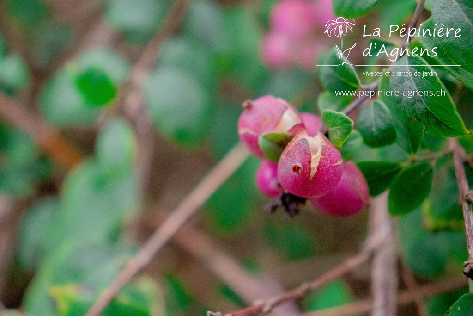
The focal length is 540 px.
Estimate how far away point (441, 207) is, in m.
0.125
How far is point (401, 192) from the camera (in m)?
0.112
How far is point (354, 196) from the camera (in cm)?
10.0
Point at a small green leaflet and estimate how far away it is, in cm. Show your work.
Position in the image: (423, 102)
Edge pixels: (397, 62), (455, 136)
Size in the image = sqrt((455 - 397)^2 + (136 - 62)^2) = 94 px
Physical size: about 1.6 cm
Distance from the camera = focal length * physical size / size in the image = 540 * 1.6 / 94 = 9.2 cm
